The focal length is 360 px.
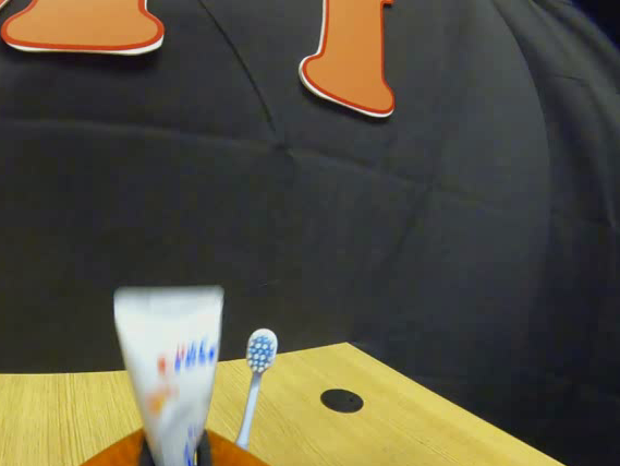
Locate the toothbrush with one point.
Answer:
(255,385)

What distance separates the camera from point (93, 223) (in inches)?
11.73

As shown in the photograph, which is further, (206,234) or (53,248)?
(206,234)

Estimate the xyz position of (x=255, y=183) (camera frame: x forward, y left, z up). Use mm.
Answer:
(397, 60, 64)

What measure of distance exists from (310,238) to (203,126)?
21.4 cm

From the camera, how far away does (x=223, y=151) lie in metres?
0.364

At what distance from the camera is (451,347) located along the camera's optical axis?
76.3 centimetres

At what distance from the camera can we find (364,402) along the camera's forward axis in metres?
0.426

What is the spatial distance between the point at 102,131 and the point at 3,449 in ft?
1.215

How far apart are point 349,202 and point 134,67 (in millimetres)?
332

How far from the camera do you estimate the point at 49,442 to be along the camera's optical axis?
0.201 metres

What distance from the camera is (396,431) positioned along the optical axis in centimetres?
36.7

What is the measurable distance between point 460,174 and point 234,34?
1.624 ft

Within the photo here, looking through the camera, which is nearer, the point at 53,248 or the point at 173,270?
the point at 53,248

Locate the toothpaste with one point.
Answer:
(171, 374)

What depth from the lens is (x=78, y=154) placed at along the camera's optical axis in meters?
0.273

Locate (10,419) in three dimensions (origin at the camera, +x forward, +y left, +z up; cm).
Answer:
(20.3, 28.4, -21.4)

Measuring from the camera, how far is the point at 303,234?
1.510ft

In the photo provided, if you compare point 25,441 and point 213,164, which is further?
point 213,164
